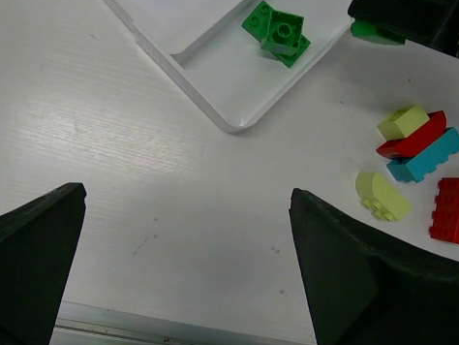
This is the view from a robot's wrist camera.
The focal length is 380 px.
### If the photo is rotated 90 degrees clockwise, which ends up farther left: the yellow-green brick at pixel x=380, y=197 or the green lego at pixel x=276, y=28?
the yellow-green brick

### Sharing only one half of the picture, right or left, which half would mostly show the yellow-green brick at pixel x=380, y=197?
right

### For someone standing across from the camera and looking straight back at it, is the yellow-green brick at pixel x=380, y=197 to the left or right of the green lego at pixel x=276, y=28?
left

